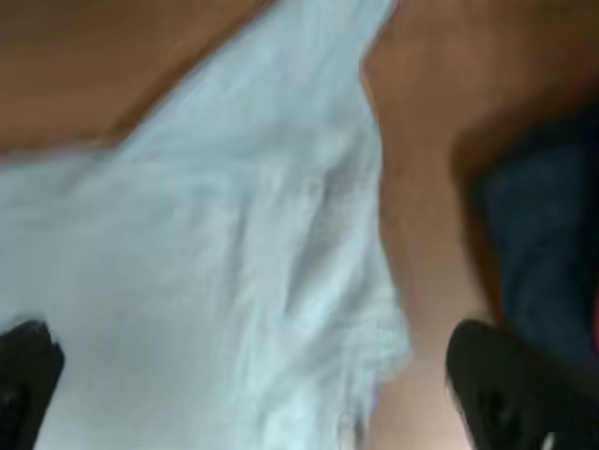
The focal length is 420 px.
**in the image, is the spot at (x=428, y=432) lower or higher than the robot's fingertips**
Lower.

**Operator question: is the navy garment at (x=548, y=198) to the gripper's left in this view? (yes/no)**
No.

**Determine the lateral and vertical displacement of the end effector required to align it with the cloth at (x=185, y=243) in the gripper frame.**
Left by 0.054 m and down by 0.076 m.

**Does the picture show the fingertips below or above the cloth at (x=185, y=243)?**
Below.

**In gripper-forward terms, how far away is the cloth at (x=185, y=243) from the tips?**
Approximately 0.224 m.

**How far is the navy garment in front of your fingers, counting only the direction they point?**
Approximately 0.157 m.

